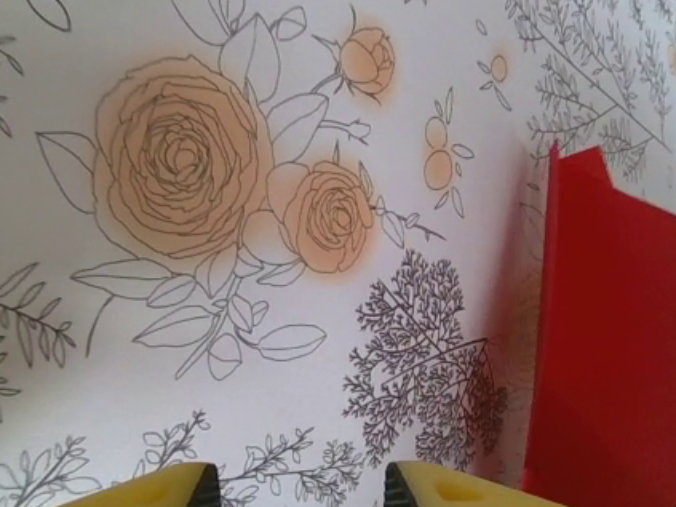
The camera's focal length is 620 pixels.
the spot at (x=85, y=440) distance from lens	4.4 inches
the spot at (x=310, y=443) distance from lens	6.0 inches
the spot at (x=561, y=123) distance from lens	8.8 inches
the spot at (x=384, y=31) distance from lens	6.2 inches
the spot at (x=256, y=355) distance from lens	5.4 inches
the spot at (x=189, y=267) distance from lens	4.9 inches
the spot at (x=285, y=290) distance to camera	5.6 inches
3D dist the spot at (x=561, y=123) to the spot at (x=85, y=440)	7.3 inches
